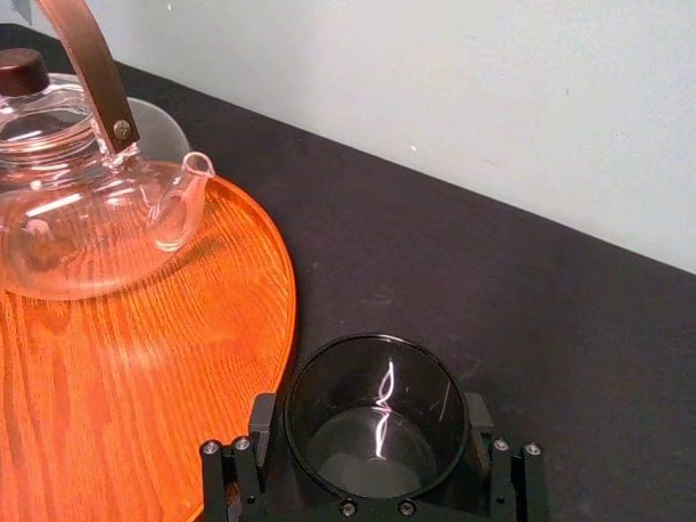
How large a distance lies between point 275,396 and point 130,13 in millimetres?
517

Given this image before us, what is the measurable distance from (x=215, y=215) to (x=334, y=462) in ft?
0.678

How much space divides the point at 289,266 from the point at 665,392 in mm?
219

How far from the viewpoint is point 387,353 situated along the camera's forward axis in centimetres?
19.0

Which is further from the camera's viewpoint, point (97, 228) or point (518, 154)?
point (518, 154)

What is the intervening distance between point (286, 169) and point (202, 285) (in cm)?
14.9

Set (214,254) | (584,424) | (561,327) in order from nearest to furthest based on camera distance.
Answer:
(584,424), (561,327), (214,254)

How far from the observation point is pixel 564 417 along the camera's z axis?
221 millimetres

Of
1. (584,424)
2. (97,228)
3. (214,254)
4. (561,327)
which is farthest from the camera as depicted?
(214,254)

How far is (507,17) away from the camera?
277 millimetres

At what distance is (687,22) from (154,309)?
328 mm

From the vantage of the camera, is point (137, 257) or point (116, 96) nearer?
point (116, 96)

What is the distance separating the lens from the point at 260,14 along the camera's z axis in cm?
39.2

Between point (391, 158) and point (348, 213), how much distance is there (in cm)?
8.5

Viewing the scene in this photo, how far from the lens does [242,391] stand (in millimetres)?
228

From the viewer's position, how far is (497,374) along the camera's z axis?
0.785 ft

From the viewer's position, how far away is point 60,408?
222mm

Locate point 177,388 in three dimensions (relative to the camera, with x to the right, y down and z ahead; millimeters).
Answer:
(-88, 66, 229)

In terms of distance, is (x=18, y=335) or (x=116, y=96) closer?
(x=116, y=96)

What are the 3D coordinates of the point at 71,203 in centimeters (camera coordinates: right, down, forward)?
(-14.4, -3.0, 23.4)

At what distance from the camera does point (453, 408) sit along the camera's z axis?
0.173 m

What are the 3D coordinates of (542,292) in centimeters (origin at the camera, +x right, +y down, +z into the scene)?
(12.4, 2.0, 28.3)

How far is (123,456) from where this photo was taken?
0.669ft
